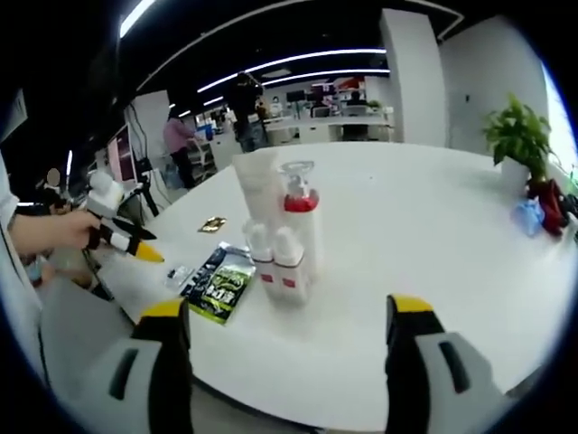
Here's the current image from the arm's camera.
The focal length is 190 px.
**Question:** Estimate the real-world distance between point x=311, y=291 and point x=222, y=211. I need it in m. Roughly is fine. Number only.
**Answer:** 0.4

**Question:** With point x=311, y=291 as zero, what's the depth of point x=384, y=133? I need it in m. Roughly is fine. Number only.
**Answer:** 2.5

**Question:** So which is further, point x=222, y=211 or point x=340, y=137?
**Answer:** point x=340, y=137

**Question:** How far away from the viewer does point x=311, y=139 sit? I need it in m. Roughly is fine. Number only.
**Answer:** 2.3

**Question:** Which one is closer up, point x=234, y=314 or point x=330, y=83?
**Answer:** point x=234, y=314

